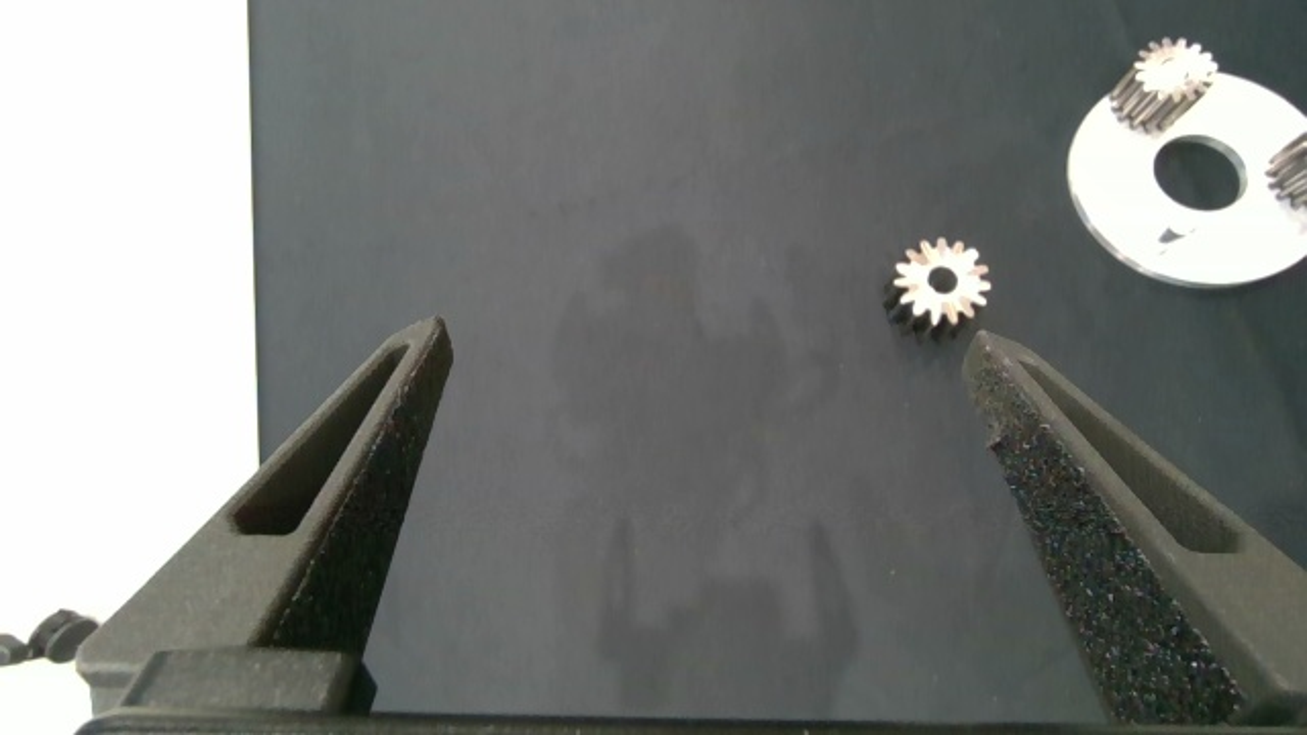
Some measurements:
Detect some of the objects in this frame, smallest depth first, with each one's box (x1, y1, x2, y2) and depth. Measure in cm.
1. black plastic part: [964, 333, 1307, 725], 7.3 cm
2. black plastic part: [78, 318, 451, 713], 7.3 cm
3. small metal gear: [1109, 39, 1217, 133], 36.9 cm
4. small metal gear: [884, 237, 990, 339], 36.9 cm

